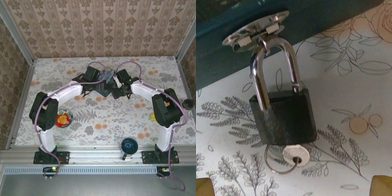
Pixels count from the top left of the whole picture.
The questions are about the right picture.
1. If the jaws kept going straight ahead, would they pass within 2.6 centimetres of the small silvery key at pixel (294, 154)? (Y/N)
Y
2. Along the approach vector, what's the offset from the TCP to the small silvery key at pixel (294, 154)? Round it.
4 centimetres
3. Which sits nearest the claw tips: the padlock at pixel (283, 117) or the shiny hasp at pixel (256, 26)?
The padlock
